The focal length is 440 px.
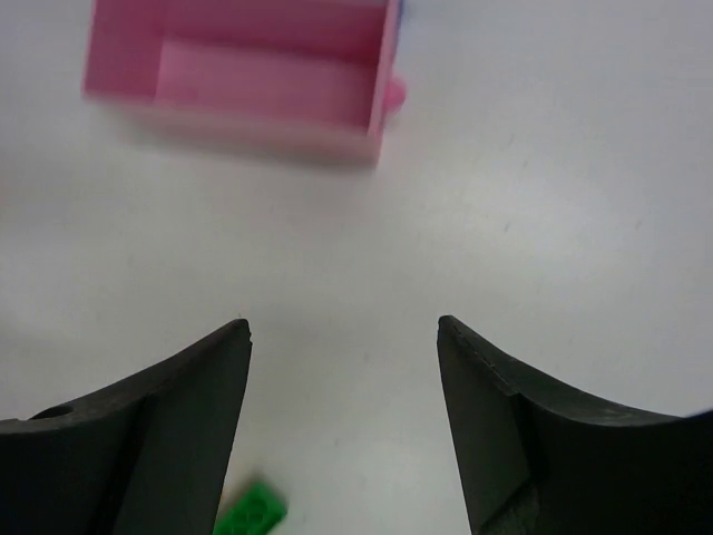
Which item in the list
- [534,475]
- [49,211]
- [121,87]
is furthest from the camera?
[49,211]

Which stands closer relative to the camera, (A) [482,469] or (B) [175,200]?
(A) [482,469]

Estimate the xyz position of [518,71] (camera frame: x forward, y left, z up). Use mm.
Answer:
(296, -108, 135)

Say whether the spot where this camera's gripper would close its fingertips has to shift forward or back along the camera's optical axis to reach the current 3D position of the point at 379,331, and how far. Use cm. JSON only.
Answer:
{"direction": "forward", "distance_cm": 15.6}

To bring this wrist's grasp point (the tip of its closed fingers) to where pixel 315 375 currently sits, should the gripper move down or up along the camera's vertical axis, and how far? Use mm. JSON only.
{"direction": "down", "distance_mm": 54}

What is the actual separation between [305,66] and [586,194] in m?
0.210

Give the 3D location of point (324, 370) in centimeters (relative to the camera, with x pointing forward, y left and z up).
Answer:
(30.8, 2.4, -7.0)

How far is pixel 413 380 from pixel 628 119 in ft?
0.747

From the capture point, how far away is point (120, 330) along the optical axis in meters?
0.318

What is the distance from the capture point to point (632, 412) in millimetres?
69

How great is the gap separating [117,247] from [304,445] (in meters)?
0.195

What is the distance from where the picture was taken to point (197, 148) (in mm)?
311

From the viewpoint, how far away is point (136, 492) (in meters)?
0.074

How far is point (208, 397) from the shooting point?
10.8 cm

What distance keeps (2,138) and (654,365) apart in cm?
49.0

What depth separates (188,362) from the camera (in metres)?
0.103

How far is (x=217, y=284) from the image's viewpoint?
0.312 metres

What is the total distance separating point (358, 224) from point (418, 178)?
0.052 m

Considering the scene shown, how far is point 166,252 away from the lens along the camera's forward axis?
31.4 cm

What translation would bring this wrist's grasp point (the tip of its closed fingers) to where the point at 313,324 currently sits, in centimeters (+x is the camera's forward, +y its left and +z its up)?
(15.9, 2.6, -1.9)

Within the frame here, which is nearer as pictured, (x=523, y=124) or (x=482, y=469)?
(x=482, y=469)

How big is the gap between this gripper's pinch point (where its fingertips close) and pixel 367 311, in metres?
0.157

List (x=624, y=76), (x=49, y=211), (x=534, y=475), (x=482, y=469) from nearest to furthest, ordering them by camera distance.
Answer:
(x=534, y=475) < (x=482, y=469) < (x=624, y=76) < (x=49, y=211)

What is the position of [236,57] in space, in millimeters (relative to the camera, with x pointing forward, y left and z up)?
(304, 85, 148)

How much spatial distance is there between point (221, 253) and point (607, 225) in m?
0.266

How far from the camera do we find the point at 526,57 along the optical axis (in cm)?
29.5

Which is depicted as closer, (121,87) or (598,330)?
(121,87)
